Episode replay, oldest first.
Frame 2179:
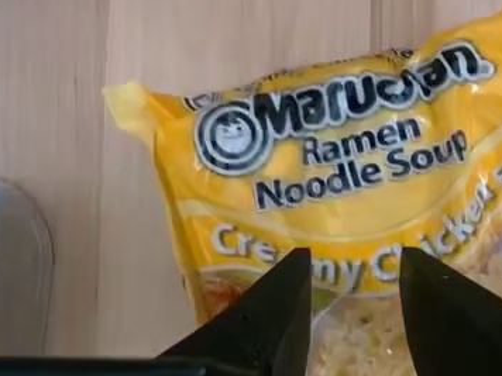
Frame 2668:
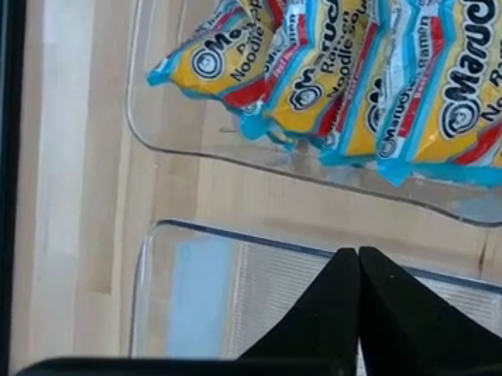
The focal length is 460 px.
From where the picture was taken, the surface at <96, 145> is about 473 mm away.
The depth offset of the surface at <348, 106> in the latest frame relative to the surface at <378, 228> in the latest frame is -72 mm.
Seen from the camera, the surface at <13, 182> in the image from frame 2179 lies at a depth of 170 mm.
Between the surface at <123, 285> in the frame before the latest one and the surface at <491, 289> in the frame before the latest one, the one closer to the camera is the surface at <491, 289> in the frame before the latest one.
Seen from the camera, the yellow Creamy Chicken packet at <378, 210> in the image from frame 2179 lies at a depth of 128 mm.
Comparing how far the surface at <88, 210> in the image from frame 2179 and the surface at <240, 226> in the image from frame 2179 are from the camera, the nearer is the surface at <240, 226> in the image from frame 2179.
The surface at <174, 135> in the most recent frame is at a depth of 424 mm.
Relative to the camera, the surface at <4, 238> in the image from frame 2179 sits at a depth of 145 mm.
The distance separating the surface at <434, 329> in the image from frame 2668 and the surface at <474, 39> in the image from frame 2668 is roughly 173 mm.
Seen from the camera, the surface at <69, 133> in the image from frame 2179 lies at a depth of 168 mm.
